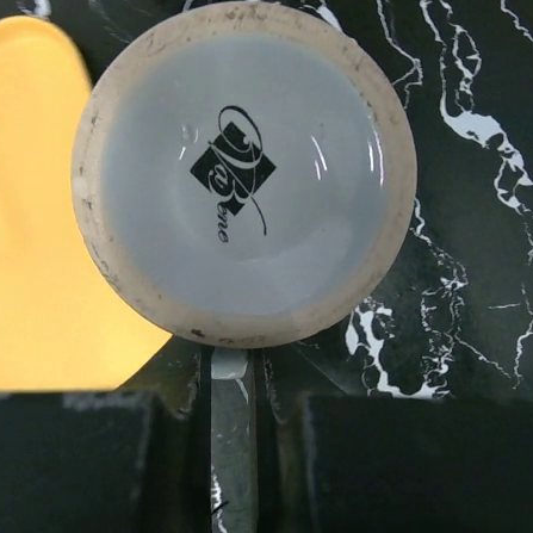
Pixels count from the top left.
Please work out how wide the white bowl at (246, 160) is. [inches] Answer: 2.6 in
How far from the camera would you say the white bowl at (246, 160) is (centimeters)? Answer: 9.1 cm
